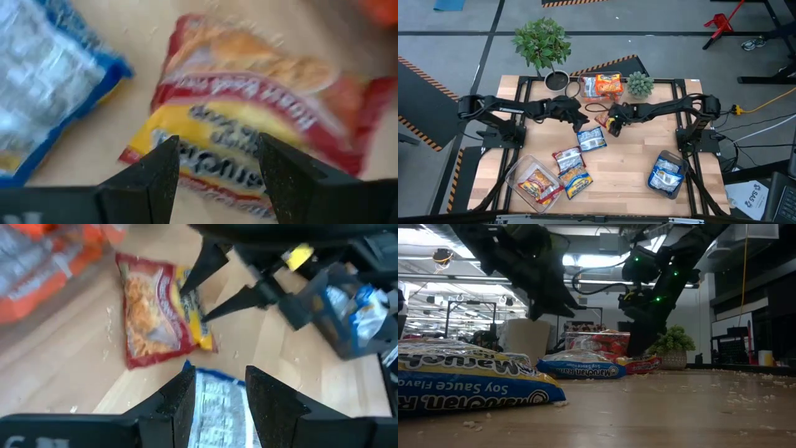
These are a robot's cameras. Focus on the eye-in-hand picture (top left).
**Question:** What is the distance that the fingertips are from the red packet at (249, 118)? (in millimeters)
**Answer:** 23 millimeters

